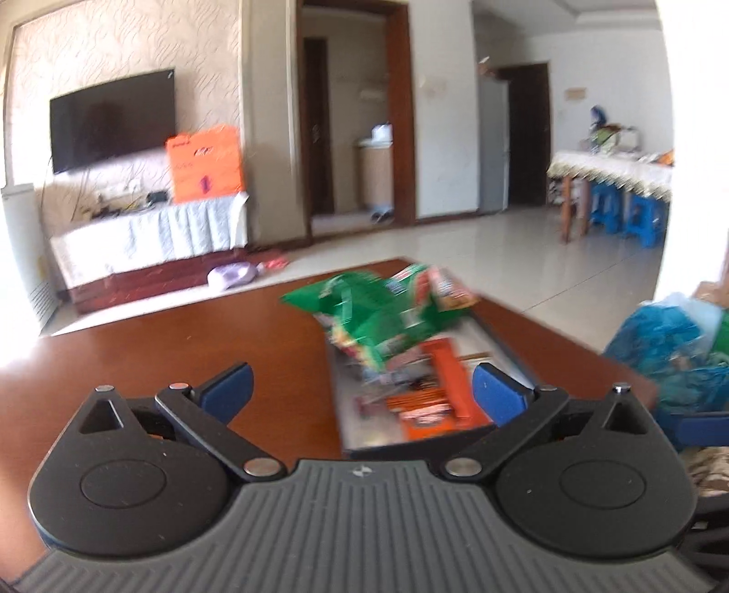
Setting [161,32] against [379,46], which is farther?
[379,46]

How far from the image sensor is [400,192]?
3.006 metres

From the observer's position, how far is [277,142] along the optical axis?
2.193 meters

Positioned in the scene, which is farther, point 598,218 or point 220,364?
point 598,218

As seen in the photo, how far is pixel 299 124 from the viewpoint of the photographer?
7.285 feet

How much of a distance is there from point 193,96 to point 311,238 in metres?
1.397

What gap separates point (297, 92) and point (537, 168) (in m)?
3.419

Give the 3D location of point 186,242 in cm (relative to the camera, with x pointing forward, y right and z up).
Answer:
(174.4, -100.9, 23.8)

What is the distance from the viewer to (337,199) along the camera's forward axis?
3.909 metres

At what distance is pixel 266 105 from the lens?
205.9cm

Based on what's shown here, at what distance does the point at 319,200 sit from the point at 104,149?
2.534 metres

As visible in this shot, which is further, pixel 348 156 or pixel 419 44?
pixel 348 156

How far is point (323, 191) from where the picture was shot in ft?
12.497

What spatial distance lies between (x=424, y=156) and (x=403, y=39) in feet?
3.619

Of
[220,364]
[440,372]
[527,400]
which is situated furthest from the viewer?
[220,364]

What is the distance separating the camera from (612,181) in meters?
1.927

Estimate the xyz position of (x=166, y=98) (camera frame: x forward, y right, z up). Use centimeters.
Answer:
(166.6, -126.0, 119.0)

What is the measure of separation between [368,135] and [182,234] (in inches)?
111.07

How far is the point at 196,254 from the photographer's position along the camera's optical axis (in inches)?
70.93

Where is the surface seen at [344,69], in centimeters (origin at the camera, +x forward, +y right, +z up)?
(338.1, -21.9, 249.8)

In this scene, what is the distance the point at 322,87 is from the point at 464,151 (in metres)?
1.747

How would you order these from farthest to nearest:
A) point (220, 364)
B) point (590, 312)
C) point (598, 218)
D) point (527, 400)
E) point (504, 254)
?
point (598, 218)
point (504, 254)
point (590, 312)
point (220, 364)
point (527, 400)

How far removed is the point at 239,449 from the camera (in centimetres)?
6.7
